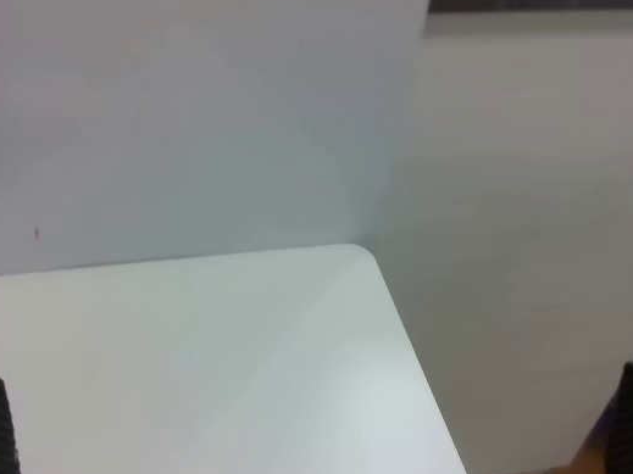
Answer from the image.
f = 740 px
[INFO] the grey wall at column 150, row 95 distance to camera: 623 millimetres
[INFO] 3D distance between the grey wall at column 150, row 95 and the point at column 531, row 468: 1087 millimetres
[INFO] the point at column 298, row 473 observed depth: 532 millimetres
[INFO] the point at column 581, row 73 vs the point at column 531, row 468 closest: the point at column 581, row 73
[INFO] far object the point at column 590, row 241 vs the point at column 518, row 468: the point at column 518, row 468
